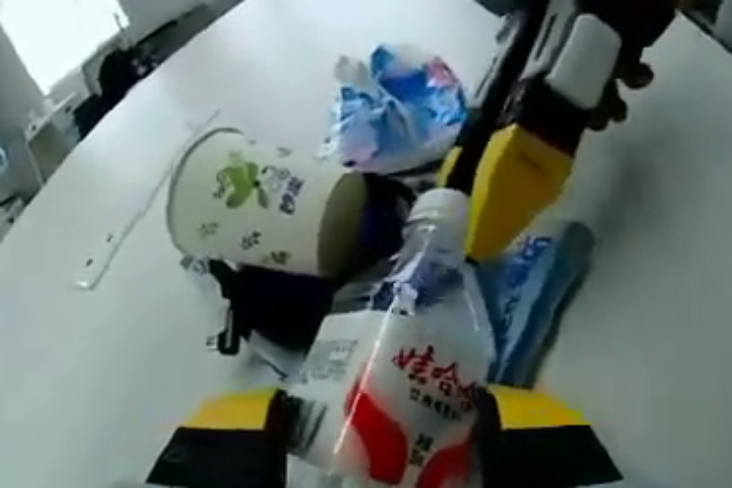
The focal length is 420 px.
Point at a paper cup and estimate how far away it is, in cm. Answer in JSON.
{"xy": [248, 203], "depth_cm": 17.4}
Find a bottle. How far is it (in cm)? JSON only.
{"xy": [394, 370], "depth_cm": 10.8}
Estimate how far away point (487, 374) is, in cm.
12.8
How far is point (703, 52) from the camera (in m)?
0.248
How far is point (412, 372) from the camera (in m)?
0.110
